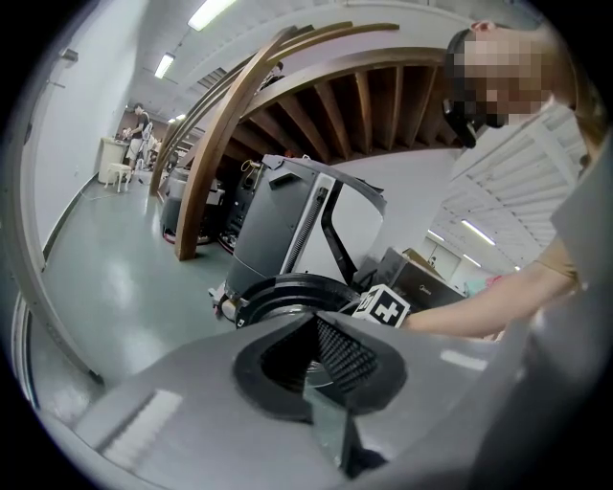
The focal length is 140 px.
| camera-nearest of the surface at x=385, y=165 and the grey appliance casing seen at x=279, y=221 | grey appliance casing seen at x=279, y=221 |
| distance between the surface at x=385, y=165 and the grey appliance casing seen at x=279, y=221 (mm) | 1681 |
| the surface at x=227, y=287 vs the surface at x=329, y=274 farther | surface at x=227, y=287 |
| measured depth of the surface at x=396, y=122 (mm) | 1021 |
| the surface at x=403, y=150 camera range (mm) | 1435 |
